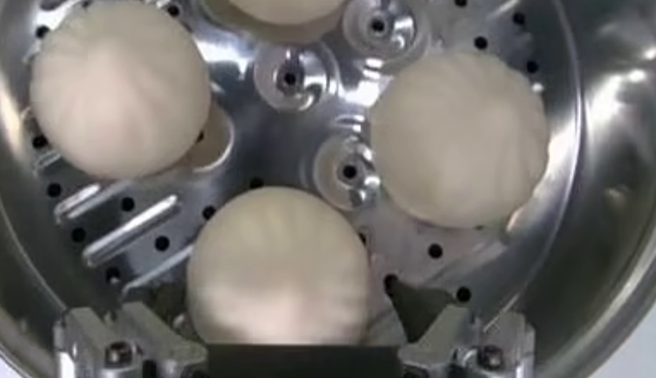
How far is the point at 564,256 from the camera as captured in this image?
0.832 ft

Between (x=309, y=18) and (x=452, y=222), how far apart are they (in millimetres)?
111

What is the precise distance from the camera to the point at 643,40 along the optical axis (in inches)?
8.47

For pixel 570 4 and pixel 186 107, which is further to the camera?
pixel 570 4

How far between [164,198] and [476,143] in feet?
0.440

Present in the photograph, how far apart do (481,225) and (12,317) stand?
18.4cm

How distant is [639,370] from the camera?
424 millimetres

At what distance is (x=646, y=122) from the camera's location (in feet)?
0.690

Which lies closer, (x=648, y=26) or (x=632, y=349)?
(x=648, y=26)

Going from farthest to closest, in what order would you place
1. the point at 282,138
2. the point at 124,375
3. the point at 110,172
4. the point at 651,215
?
the point at 282,138 → the point at 110,172 → the point at 651,215 → the point at 124,375

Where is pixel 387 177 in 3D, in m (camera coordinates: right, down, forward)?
(0.025, -0.005, 0.250)

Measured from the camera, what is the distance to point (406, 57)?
272mm

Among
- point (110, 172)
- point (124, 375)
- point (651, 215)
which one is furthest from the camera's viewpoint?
point (110, 172)

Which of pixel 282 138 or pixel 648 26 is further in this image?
pixel 282 138

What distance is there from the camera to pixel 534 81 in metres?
0.280

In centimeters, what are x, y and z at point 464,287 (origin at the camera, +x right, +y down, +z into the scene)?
(6.0, 4.4, 26.4)

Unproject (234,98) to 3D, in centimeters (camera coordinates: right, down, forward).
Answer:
(-4.4, -4.2, 25.8)

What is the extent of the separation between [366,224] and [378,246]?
11 millimetres

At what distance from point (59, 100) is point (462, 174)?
0.160m

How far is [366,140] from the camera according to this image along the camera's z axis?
265 millimetres

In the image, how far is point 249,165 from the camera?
25.5 centimetres

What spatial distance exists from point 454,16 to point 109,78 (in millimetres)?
168

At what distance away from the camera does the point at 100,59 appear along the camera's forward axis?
20.4 cm
